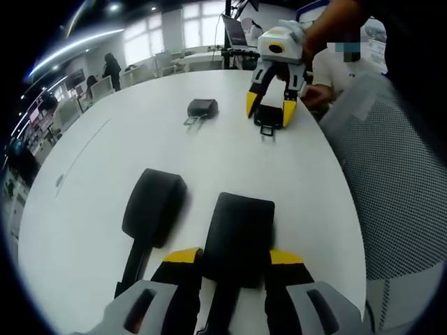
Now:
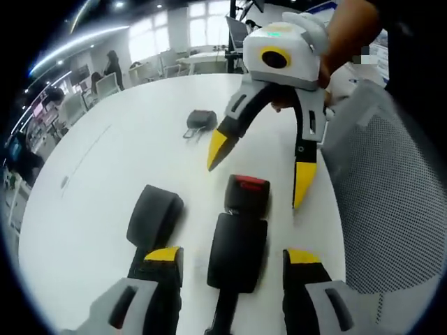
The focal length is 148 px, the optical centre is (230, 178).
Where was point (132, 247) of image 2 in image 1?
[129, 239]
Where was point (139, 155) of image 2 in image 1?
[137, 145]
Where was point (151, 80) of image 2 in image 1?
[147, 80]
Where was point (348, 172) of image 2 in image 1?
[354, 154]
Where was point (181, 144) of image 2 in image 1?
[182, 133]
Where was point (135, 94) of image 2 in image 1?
[133, 92]
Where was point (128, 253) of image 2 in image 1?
[125, 248]
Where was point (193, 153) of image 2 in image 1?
[195, 139]
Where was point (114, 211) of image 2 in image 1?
[110, 203]
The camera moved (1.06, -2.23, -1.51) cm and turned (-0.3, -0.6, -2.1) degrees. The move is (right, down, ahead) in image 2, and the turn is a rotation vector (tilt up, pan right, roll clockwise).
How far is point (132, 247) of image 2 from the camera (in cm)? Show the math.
Same point in image 1: (129, 239)
Lens distortion: too large to triangulate
Estimated depth: about 14.4 cm
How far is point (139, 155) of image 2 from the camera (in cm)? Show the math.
Same point in image 1: (137, 145)
Lens distortion: too large to triangulate
Estimated depth: about 24.2 cm
